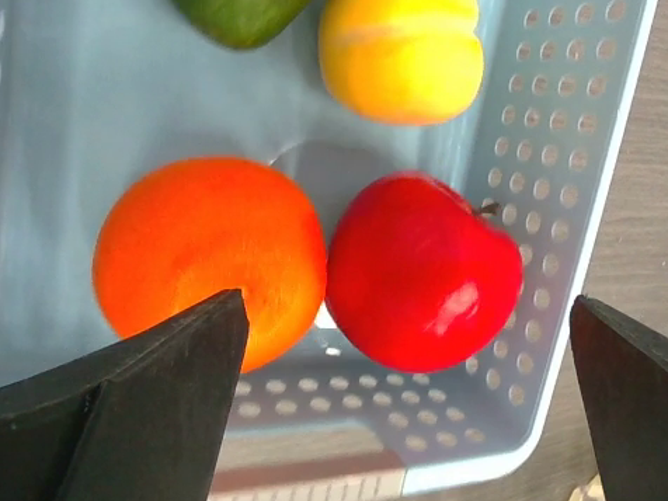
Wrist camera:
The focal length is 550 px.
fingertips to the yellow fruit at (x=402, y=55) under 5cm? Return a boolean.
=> false
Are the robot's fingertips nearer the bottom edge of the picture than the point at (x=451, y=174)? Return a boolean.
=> true
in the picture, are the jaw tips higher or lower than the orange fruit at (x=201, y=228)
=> lower
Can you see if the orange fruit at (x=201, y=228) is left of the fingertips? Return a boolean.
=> true
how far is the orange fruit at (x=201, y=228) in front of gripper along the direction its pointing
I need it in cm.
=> 2.9
